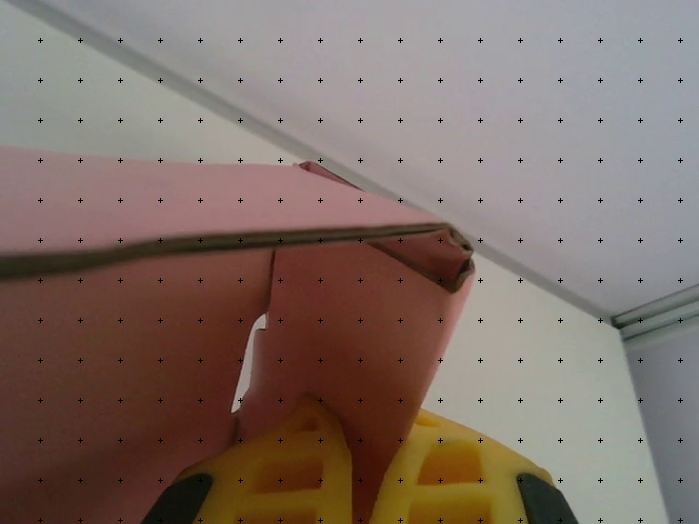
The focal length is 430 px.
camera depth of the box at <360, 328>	7.5 cm
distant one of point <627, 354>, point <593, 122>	Point <627, 354>
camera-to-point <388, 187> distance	47.2 cm
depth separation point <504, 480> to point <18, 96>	23.2 cm
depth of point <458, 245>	6.3 cm
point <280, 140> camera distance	41.3 cm
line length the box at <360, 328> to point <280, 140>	36.9 cm
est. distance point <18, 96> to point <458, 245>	35.7 cm
